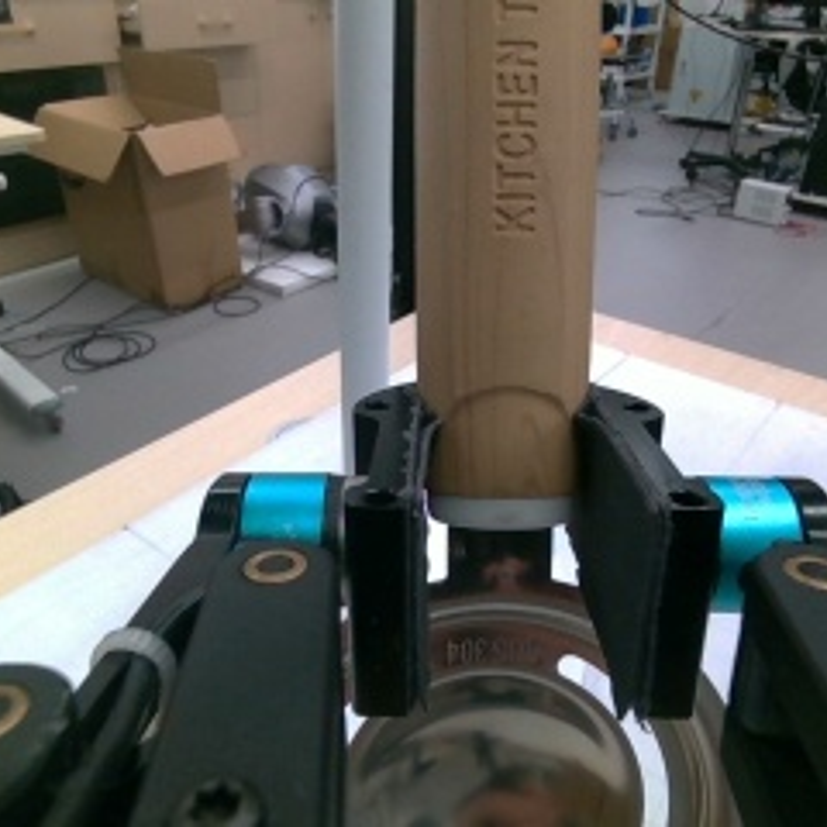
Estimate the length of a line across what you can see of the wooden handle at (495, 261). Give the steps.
Real size ≈ 2.1 cm
Edge pixels: (418, 261), (590, 261)
Size in pixels = 590 - 418 = 172 px
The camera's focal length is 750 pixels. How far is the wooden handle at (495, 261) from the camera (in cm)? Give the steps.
Distance = focal length · real size / size in pixels = 750 · 2.1 / 172 = 9.2 cm
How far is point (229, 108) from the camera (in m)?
2.756
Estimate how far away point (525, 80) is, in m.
0.085
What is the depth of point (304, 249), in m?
2.545
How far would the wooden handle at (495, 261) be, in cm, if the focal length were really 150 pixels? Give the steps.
Distance = focal length · real size / size in pixels = 150 · 2.1 / 172 = 1.8 cm
